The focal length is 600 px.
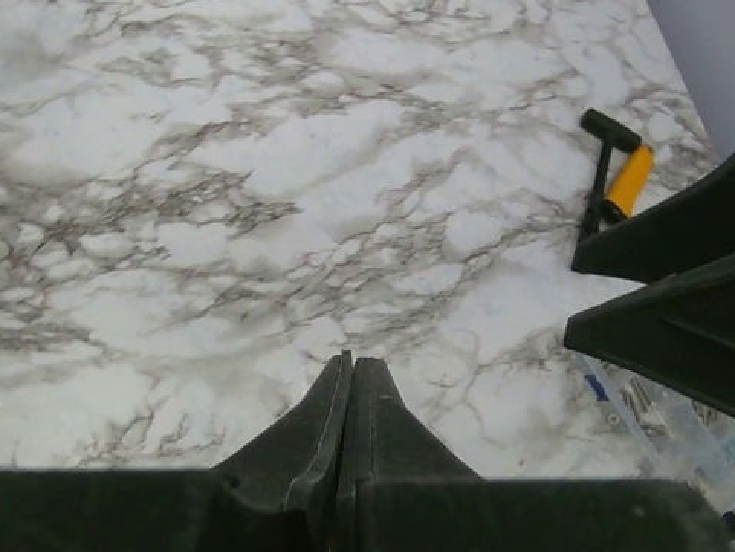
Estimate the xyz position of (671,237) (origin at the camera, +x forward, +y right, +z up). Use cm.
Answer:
(29.2, 15.1, 1.9)

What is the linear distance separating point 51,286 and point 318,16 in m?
0.382

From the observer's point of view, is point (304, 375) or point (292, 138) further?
point (292, 138)

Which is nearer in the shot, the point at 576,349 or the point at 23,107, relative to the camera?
the point at 576,349

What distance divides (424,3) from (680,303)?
57.9 centimetres

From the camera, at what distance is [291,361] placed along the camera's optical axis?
50.0 centimetres

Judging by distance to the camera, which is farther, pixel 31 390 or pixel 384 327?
pixel 384 327

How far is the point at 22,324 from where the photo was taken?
0.451 m

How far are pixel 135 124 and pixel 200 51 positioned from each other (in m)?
0.104

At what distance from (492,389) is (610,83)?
43.5cm

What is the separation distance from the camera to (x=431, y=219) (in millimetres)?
589

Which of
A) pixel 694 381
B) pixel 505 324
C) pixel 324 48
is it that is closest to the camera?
pixel 694 381

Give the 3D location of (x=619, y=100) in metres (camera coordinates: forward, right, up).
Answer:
(0.731, 0.310, 0.216)

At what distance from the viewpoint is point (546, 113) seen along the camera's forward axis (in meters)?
0.686

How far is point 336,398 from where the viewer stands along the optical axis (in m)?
0.112

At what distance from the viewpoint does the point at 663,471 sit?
56.5cm

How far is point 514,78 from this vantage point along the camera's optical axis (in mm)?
691

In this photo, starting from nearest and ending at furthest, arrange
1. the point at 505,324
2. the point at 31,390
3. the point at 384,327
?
the point at 31,390 < the point at 384,327 < the point at 505,324

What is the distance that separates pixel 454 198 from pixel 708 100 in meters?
0.427

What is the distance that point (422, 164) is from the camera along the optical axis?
1.999 ft

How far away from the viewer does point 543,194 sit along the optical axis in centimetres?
64.2

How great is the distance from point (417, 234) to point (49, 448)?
0.355 metres

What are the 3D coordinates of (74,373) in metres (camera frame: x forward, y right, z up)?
(0.449, -0.219, -0.073)
